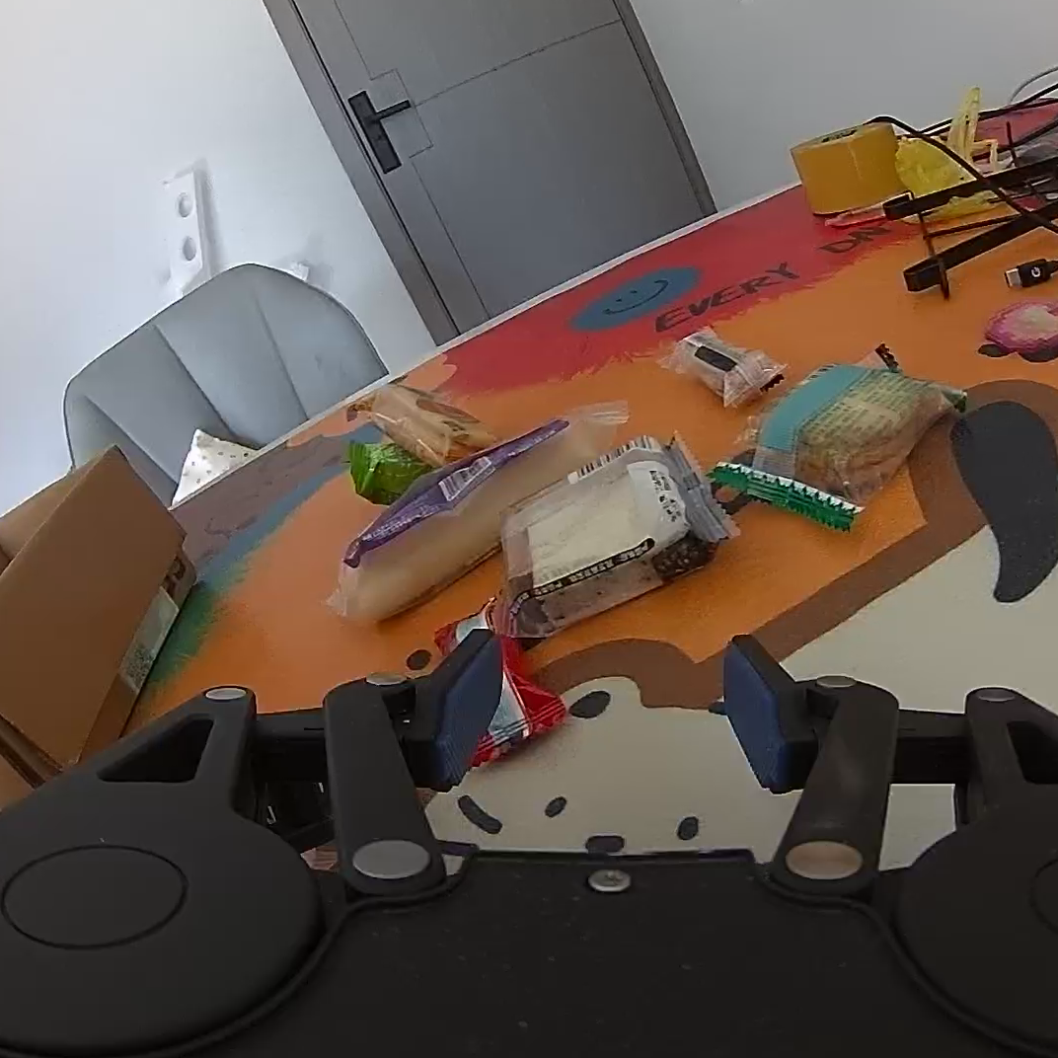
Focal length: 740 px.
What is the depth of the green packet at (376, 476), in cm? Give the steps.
Actual size ≈ 2.9 cm
Edge pixels: (365, 496), (397, 444)
Apparent size = √((397 − 365)² + (496 − 444)²) = 61 px
Depth = focal length × actual size / apparent size = 740 × 2.9 / 61 = 35.2 cm
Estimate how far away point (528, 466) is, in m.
0.277
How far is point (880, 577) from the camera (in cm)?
19.7
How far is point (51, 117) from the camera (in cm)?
142.9
